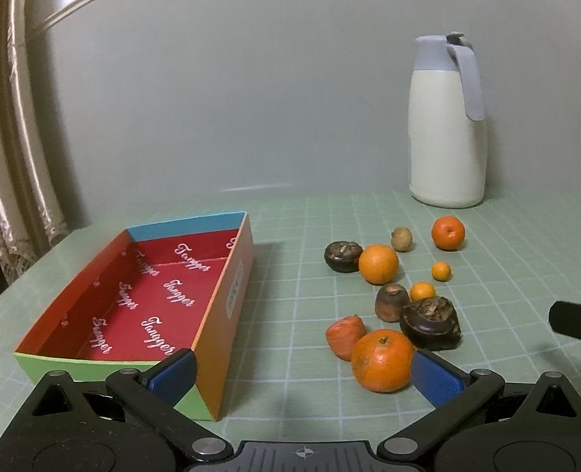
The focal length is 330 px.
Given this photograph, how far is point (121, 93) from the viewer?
55.0cm

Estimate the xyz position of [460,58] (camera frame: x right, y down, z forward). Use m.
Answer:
(0.207, -0.230, 0.326)

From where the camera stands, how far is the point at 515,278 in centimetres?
26.9

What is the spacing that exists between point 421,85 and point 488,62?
0.200 meters

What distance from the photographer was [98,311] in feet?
0.959

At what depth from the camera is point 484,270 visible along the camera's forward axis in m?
0.291

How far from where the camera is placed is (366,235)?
0.395 m

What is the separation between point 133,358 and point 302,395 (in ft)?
0.483

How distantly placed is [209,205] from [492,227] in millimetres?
481

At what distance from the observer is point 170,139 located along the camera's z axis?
58.1cm

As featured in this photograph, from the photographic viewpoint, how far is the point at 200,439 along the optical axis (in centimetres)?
5.9

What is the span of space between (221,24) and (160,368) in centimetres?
57.8

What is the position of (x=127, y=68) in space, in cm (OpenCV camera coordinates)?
(-32.2, -33.9, 52.8)

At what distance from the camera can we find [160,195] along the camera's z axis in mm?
630

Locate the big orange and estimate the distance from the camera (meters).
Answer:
(383,360), 0.173 meters

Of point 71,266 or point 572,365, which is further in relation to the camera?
point 71,266

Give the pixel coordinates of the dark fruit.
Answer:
(431,323)

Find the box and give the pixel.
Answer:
[139, 303]

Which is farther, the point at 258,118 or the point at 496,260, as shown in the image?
the point at 258,118

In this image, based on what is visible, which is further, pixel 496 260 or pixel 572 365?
pixel 496 260
